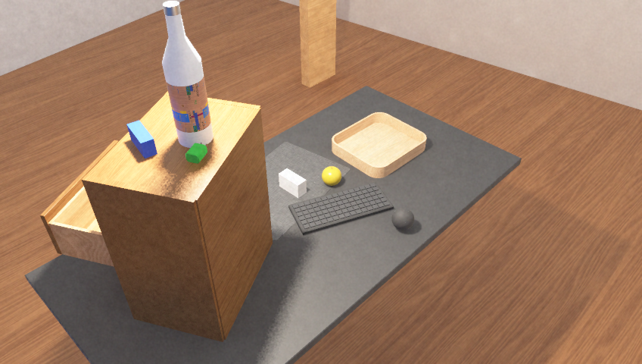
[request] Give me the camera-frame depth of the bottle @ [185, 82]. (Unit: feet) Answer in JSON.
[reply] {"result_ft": 3.5}
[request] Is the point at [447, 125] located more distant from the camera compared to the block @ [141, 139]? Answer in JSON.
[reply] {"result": true}
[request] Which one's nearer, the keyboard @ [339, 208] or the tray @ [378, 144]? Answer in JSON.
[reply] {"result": "keyboard"}
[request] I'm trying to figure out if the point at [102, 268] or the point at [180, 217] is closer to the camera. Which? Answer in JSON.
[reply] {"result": "point at [180, 217]"}
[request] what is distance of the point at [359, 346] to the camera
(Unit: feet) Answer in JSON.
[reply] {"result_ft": 7.4}
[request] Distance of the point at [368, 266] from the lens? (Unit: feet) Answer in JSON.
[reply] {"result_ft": 4.9}
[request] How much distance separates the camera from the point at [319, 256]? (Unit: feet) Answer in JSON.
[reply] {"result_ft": 5.0}
